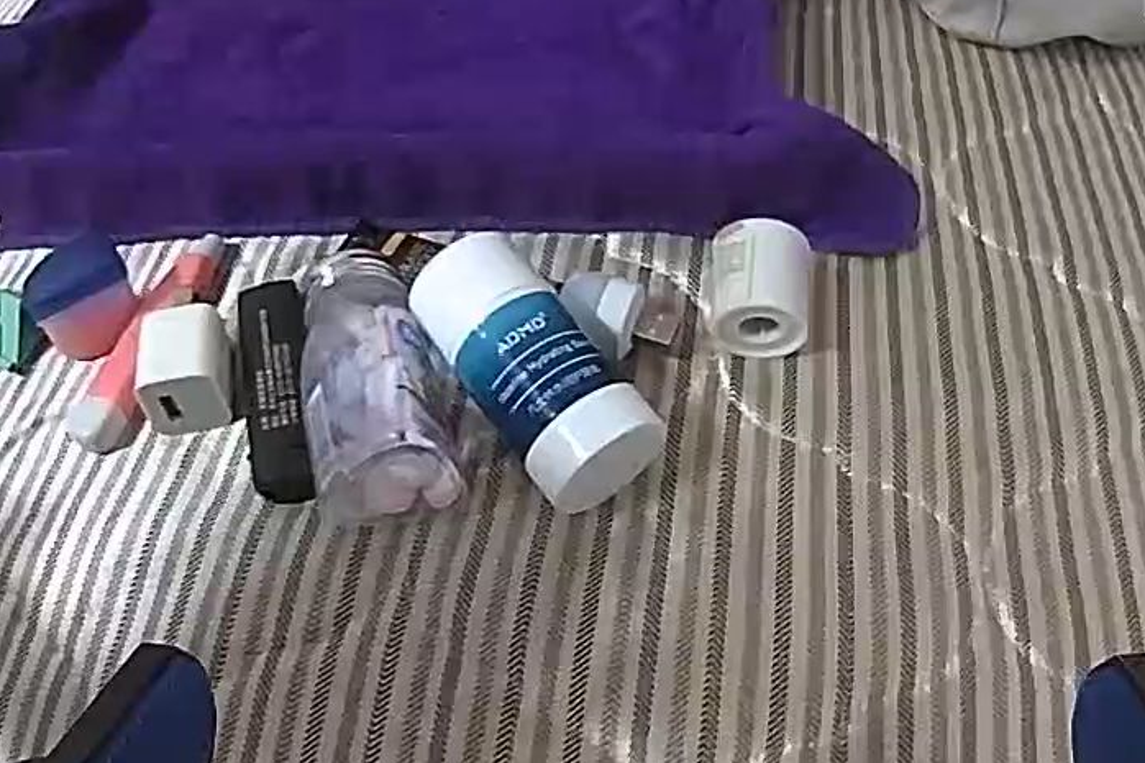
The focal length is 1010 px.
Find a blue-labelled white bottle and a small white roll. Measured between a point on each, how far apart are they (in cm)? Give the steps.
Blue-labelled white bottle: pixel (584, 429), depth ≈ 24.6 cm
Small white roll: pixel (757, 266), depth ≈ 28.7 cm
Offset across the image ≈ 6.4 cm
Depth offset = 28.7 - 24.6 = 4.1 cm
Total distance = sqrt(offset across the image^2 + depth offset^2) = sqrt(6.4^2 + 4.1^2) = 7.6 cm
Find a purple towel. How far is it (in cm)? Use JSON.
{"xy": [556, 51], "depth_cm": 38.9}
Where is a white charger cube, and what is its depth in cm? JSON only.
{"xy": [182, 370], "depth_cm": 26.9}
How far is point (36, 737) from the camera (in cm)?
22.3
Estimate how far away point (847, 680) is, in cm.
23.7
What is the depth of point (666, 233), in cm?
33.0
